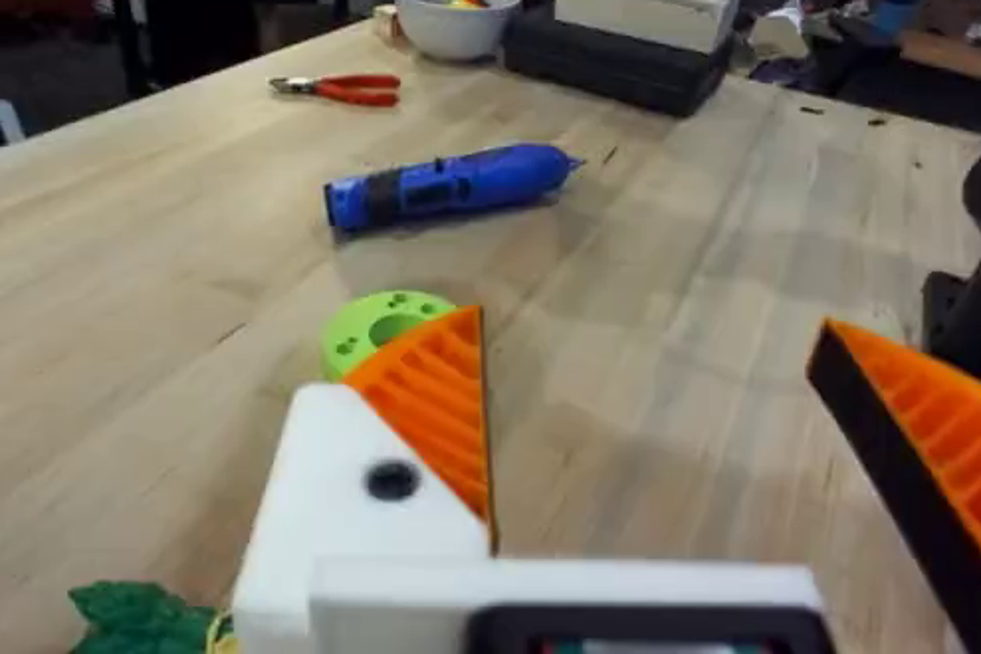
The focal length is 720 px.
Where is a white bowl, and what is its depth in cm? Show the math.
Pixel: (452, 14)
Opposite edges: (399, 17), (510, 17)
Size in the image = 510 - 399 = 111 px
Real size ≈ 12.8 cm
Distance = focal length · real size / size in the image = 720 · 12.8 / 111 = 83.0 cm
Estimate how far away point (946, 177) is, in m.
0.720
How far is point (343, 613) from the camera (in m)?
0.102
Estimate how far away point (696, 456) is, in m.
0.386
